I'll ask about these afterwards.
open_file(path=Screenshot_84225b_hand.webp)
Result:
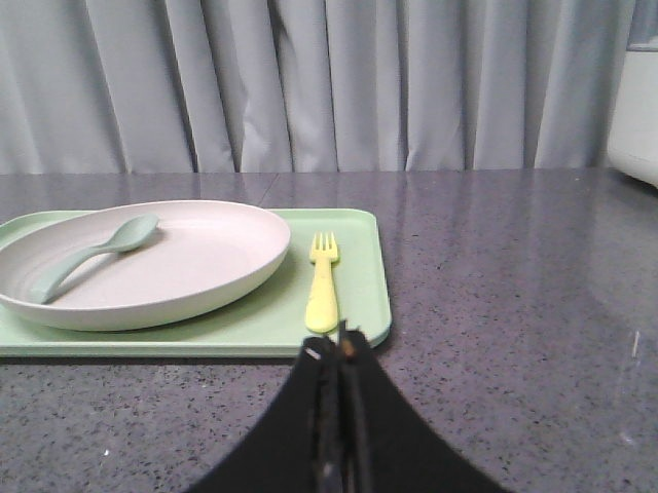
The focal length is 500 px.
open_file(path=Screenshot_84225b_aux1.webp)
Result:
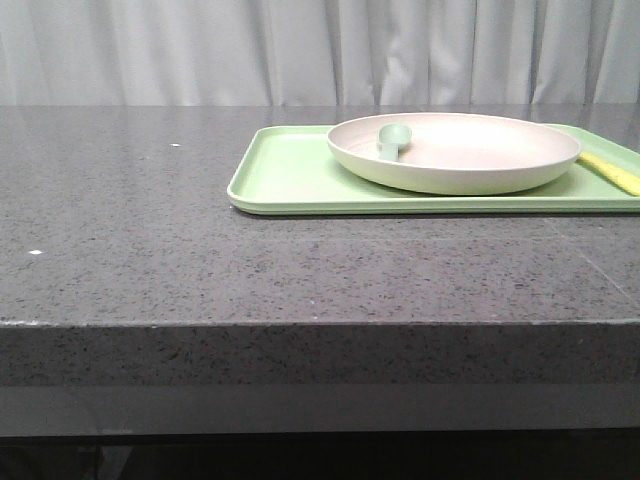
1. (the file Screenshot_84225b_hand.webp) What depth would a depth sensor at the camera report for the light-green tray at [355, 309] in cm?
35.3
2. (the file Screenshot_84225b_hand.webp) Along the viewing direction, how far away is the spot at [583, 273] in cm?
40.2
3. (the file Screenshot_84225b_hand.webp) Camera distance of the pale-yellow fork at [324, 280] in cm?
38.1
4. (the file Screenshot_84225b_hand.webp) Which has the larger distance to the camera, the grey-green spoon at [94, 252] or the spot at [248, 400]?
grey-green spoon at [94, 252]
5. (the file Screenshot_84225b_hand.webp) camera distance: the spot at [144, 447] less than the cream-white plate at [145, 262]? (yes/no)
Yes.
